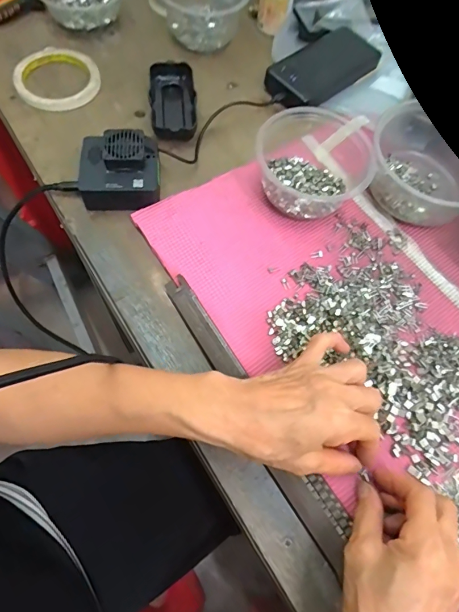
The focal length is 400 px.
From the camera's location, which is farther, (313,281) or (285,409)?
(313,281)

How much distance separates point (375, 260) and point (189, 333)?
204 mm

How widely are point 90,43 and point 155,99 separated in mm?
136

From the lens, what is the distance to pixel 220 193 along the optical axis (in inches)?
16.63

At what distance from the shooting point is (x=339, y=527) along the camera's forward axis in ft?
0.977

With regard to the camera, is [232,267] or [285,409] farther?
[232,267]

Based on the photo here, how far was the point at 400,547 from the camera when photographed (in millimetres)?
250

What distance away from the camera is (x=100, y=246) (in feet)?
1.335

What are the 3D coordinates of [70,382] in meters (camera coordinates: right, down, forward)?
(-0.115, 0.056, 0.286)

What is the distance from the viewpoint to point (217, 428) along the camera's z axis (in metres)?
0.271

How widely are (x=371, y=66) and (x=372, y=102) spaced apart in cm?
5.5

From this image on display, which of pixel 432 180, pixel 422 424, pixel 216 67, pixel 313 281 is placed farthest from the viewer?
pixel 216 67

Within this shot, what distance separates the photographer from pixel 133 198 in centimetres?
40.0

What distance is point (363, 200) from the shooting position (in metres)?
0.437

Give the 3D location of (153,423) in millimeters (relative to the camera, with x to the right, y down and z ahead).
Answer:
(-53, 82, 277)

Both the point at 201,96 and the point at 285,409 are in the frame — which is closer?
the point at 285,409

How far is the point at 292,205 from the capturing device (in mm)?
399

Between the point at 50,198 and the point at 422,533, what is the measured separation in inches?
17.06

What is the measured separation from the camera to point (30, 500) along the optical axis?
0.422m

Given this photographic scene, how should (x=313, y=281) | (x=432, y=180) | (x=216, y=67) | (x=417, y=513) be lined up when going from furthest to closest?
(x=216, y=67) > (x=432, y=180) > (x=313, y=281) > (x=417, y=513)

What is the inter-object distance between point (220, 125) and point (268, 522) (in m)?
0.421

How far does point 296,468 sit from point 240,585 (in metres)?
0.751

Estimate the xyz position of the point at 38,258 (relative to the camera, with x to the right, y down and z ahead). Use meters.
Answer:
(-0.448, -0.112, 0.931)
